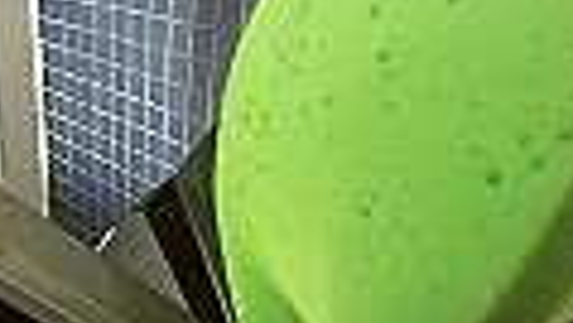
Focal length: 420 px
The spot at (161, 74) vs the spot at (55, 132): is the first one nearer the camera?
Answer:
Yes
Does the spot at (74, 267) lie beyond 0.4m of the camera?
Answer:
No
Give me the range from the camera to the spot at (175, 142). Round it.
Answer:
0.77m
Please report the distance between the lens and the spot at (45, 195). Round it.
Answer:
1.10m
